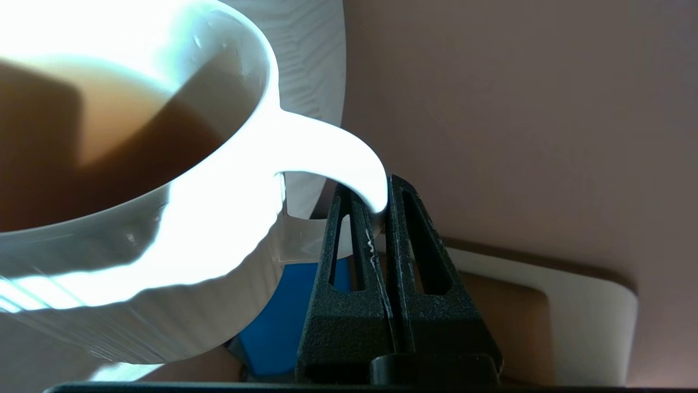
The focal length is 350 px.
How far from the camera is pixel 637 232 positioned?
0.474 metres

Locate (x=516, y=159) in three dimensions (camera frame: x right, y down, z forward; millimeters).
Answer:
(239, -58, 499)

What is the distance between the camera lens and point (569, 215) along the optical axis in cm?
51.1

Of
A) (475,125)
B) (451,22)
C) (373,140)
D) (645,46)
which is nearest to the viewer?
(645,46)

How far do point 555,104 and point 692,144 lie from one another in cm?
14.6

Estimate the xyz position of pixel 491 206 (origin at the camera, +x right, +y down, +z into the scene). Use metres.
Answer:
(0.232, 0.010, 0.569)

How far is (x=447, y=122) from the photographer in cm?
51.8

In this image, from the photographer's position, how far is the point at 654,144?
15.86 inches

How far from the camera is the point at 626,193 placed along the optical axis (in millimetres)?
451

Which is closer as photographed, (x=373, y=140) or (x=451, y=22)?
(x=451, y=22)

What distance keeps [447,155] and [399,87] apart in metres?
0.130

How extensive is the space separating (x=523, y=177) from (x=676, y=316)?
0.318 metres

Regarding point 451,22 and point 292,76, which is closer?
point 292,76

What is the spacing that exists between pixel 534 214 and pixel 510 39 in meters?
0.265

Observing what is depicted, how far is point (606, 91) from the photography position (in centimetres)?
39.5

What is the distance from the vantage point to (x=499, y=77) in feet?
1.455

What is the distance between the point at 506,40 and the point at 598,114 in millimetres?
141

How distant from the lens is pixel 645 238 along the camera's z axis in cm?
47.4

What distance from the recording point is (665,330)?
54.8 cm

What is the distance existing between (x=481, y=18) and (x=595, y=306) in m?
0.476

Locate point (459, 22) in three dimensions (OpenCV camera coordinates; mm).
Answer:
(137, -218, 428)

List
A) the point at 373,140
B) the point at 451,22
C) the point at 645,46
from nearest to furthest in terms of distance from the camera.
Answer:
1. the point at 645,46
2. the point at 451,22
3. the point at 373,140

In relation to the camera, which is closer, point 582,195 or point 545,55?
point 545,55
